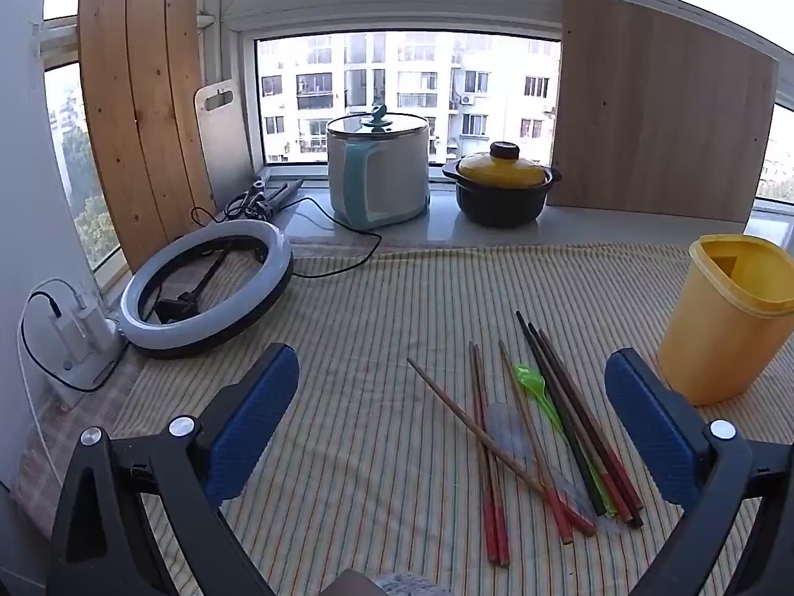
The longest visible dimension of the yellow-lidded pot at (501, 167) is 0.137 m.
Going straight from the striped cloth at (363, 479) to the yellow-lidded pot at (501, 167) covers 0.474 m.
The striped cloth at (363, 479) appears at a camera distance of 0.234 m.
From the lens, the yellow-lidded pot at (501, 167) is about 0.574 m away.
